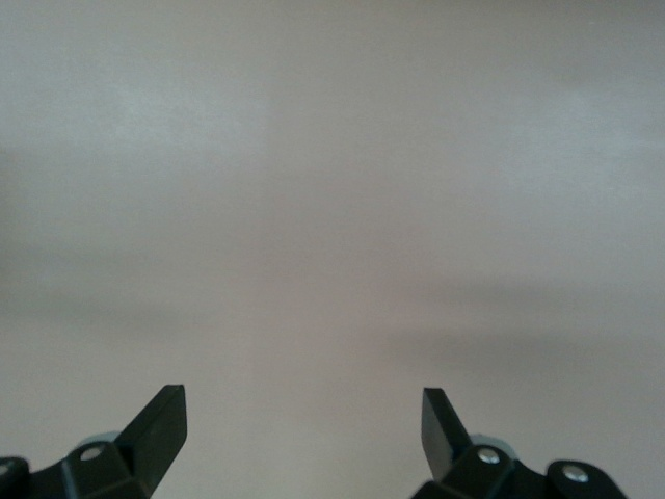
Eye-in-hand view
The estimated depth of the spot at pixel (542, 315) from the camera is 52.3 cm.
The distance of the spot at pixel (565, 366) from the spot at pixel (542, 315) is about 7.9 cm.
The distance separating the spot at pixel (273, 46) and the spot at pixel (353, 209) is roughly 21.7 cm.
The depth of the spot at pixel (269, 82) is 48.4 cm.
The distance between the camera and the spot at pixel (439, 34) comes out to 47.4 cm.
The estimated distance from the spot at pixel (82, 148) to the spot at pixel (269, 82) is 24.8 cm.
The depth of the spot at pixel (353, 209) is 50.6 cm.
